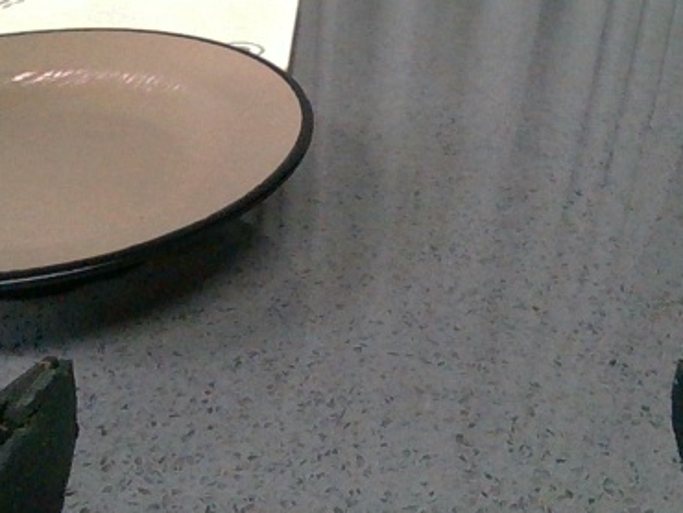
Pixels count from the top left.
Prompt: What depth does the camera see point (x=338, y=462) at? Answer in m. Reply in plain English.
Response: Approximately 0.212m.

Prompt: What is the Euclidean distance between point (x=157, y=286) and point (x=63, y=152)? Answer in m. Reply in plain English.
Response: Roughly 0.091m in a straight line.

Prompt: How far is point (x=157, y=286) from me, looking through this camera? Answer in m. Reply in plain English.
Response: 0.275m.

